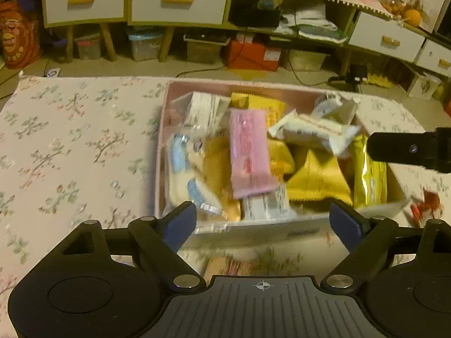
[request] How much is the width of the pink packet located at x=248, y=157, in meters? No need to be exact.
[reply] 0.03 meters.
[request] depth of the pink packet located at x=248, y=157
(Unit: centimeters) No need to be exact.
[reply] 23 centimeters.
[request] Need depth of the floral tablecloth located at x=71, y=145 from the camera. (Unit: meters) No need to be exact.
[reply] 0.25 meters.
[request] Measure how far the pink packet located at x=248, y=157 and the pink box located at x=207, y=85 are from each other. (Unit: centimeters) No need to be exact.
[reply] 14 centimeters.
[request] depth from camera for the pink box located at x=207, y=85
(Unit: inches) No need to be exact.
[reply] 12 inches.
